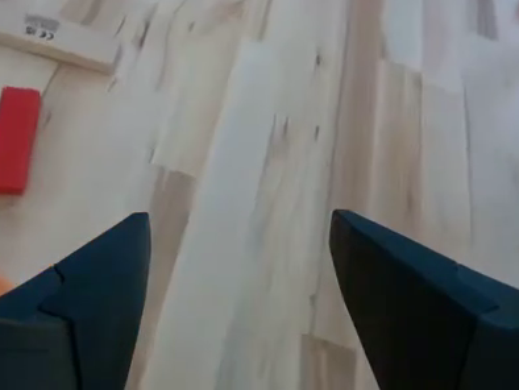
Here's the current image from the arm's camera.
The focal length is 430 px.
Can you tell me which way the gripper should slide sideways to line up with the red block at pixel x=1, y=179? left
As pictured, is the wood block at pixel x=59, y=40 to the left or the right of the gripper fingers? left
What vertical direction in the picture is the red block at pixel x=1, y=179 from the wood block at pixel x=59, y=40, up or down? down
